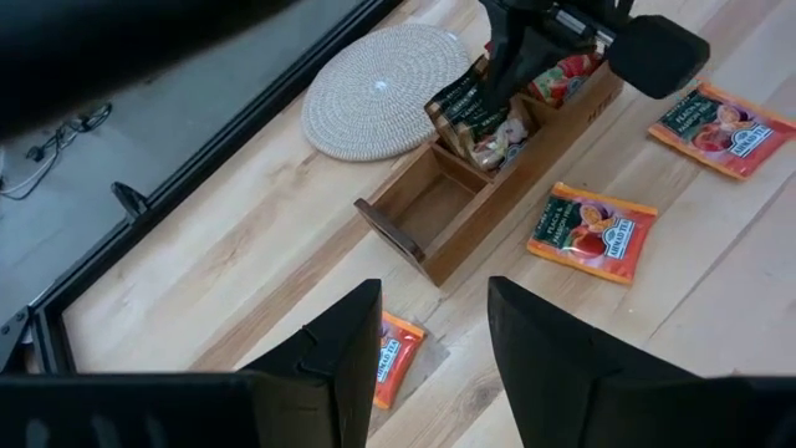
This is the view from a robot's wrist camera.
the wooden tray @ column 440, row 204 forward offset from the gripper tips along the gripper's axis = 24 cm
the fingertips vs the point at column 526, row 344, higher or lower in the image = higher
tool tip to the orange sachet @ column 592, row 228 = 24 cm
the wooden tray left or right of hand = right
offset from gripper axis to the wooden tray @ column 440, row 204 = right 2 cm; down 5 cm
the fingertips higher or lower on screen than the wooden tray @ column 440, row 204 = lower
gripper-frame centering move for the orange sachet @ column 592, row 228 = right 13 cm; down 5 cm
